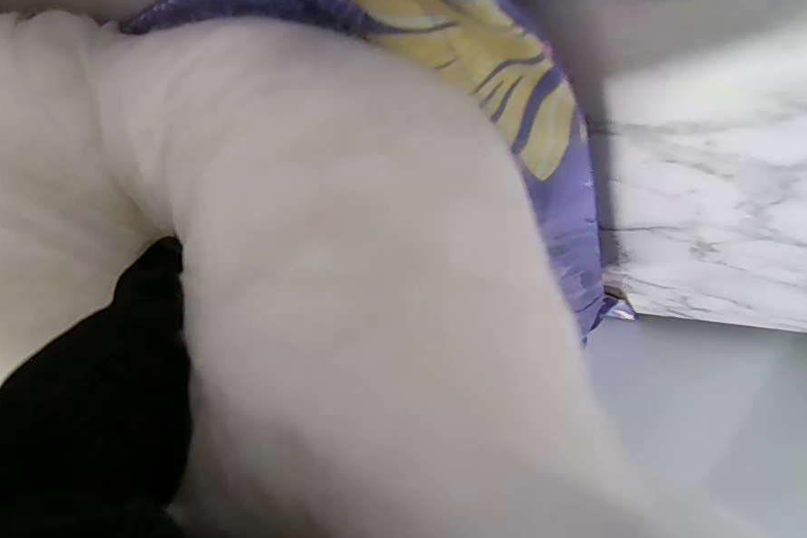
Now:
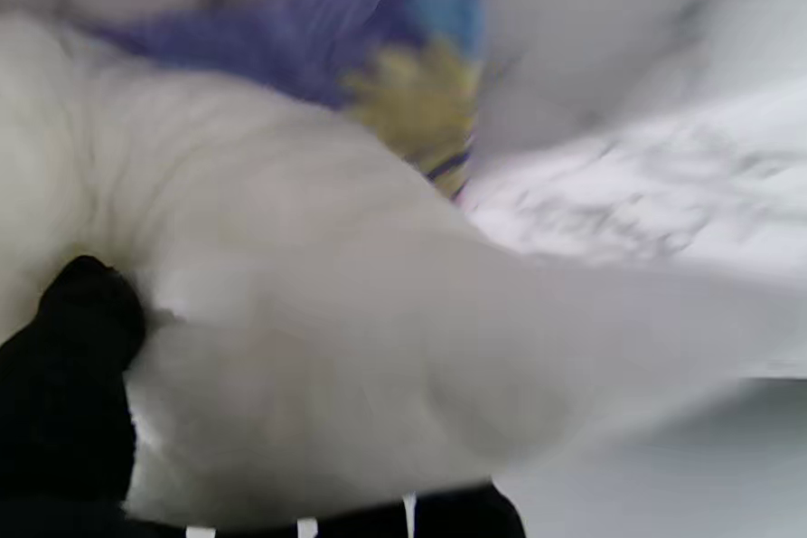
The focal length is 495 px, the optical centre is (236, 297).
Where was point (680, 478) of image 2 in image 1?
out of view
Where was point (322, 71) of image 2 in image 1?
moved
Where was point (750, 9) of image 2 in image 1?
out of view
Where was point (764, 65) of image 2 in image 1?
out of view
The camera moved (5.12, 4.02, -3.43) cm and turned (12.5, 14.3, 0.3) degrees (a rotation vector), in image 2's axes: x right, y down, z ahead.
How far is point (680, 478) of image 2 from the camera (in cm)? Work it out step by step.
Match in image 1: out of view, so can't triangulate
Depth ~ 35.0 cm
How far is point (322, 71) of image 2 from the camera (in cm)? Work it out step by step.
Match in image 1: it moved, so can't triangulate
Depth ~ 11.9 cm
